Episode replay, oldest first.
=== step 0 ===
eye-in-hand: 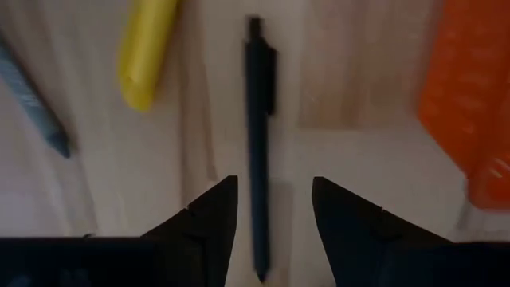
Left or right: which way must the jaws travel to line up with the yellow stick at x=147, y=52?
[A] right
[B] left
B

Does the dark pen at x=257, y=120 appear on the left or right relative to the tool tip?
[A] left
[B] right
A

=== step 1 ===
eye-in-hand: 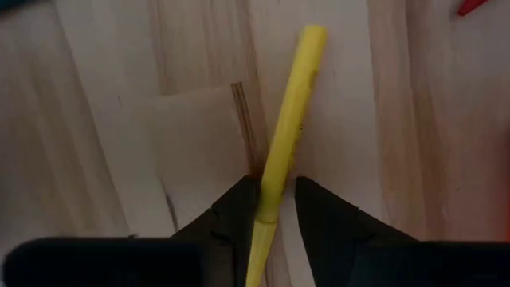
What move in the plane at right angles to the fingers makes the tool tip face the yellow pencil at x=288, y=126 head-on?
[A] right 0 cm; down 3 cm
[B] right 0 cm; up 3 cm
B

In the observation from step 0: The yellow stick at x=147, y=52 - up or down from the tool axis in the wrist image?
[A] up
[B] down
A

